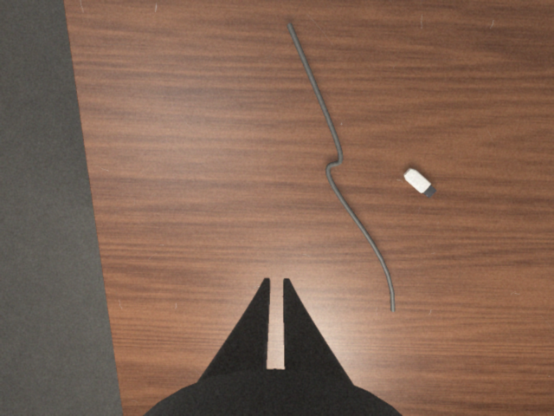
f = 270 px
farther one between the USB stick at pixel (419,182) and the point at (27,229): The point at (27,229)
farther one between the point at (11,283) and the point at (476,385): The point at (11,283)
farther one between the point at (320,52) and the point at (254,229): The point at (254,229)
measured depth of the point at (330,169): 319 mm
the point at (222,121) distance from viewpoint: 308 mm
the point at (222,121) ↔ the USB stick at pixel (419,182) distance: 238 mm
3D distance between the point at (11,283) and the point at (320,52): 1534 mm
